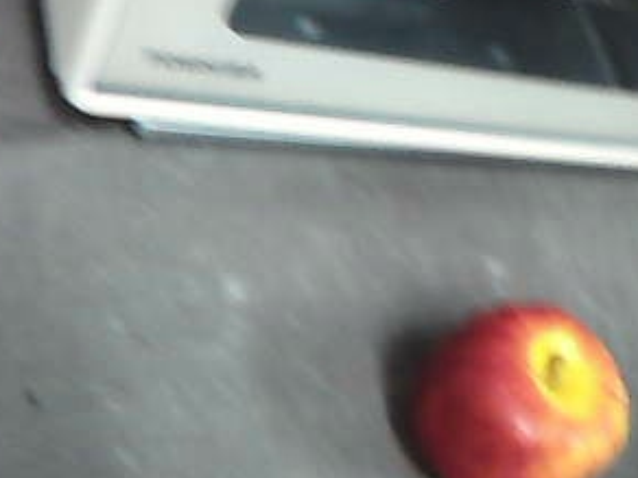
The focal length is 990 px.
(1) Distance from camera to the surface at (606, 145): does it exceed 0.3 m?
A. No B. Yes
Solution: B
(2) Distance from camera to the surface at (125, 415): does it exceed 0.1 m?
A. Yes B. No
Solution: A
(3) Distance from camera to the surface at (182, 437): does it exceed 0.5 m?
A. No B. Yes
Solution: A
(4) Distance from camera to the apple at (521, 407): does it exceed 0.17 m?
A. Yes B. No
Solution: A
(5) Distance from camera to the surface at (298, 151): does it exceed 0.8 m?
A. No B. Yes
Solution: A
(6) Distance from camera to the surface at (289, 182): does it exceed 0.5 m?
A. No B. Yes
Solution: A
